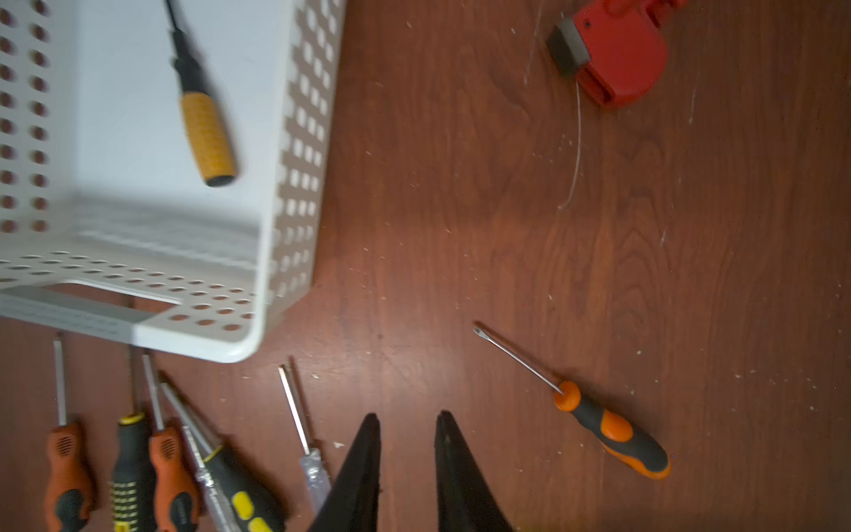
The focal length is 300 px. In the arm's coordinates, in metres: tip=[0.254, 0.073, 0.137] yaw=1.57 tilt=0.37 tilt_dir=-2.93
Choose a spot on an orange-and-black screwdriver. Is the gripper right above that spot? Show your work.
Orange-and-black screwdriver: at (612, 430)
Spot straight below the gripper: (421, 312)
Error right in the image ≈ 0.132 m
Error up in the image ≈ -0.072 m
Image right, in the arm's axes = (cos(yaw), sin(yaw)) = (cos(1.57), sin(1.57)) = (0.001, 1.000)
Image up, in the arm's axes = (-sin(yaw), cos(yaw)) = (-1.000, 0.001)
Move = error right · image right + error up · image up = 0.132 · (0.001, 1.000) + (-0.072) · (-1.000, 0.001) = (0.072, 0.132) m
Target = tip + move = (0.254, 0.073) + (0.072, 0.132) = (0.326, 0.205) m
Distance to move = √(0.072² + 0.132²) = 0.150 m
Lined up (within 0.02 m)? 0.150 ≥ 0.02, so no
